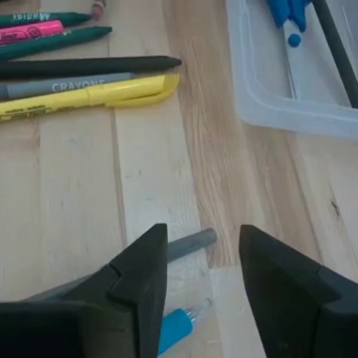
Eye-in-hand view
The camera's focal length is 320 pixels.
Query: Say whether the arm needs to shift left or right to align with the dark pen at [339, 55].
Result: It's right for the dark pen at [339, 55].
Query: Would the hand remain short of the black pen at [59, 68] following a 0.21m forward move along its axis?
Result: No
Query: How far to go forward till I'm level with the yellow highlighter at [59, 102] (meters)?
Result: About 0.094m along the axis.
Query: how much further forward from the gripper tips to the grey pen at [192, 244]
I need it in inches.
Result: About 2.4in along the axis.
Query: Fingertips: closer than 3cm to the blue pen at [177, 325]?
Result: No
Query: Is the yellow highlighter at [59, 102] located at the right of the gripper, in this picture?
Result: No
